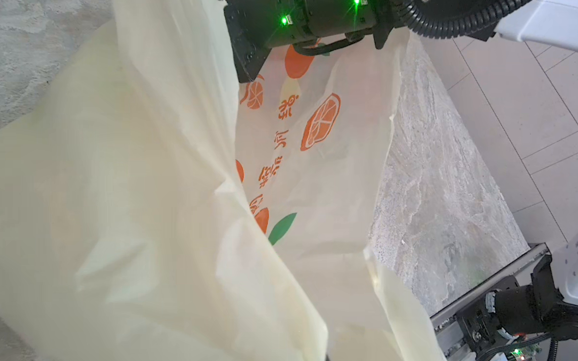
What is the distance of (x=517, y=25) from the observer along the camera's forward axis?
0.194 m

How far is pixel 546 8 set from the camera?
18.6 centimetres

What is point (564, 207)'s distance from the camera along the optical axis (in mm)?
679

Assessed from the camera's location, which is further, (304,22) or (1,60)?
(1,60)

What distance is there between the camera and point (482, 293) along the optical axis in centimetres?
52.5

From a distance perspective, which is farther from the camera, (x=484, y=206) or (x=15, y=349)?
(x=484, y=206)

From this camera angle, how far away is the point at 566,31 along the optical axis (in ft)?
0.628

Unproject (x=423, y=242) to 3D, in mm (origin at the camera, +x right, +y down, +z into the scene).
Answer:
(213, 92, 511)

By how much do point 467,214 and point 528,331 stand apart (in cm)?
20.7

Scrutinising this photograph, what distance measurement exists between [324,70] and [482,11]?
113 mm

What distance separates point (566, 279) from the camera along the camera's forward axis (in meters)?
0.388

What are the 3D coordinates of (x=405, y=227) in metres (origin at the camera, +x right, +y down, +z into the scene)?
(0.183, 0.069, 0.504)

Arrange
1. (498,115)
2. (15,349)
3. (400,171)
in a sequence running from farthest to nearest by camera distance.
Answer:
1. (498,115)
2. (400,171)
3. (15,349)

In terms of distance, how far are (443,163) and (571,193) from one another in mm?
300

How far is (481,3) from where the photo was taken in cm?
18.4

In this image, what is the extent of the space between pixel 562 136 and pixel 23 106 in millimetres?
892

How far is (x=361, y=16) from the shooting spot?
0.614 feet

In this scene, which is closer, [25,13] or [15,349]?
[15,349]

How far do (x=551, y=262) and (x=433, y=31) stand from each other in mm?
405

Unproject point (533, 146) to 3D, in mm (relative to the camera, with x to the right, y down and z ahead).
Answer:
(551, -71, 705)

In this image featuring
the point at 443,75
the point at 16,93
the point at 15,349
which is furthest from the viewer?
the point at 443,75

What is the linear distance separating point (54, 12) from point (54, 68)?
0.210 feet

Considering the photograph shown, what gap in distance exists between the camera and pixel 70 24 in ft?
1.127
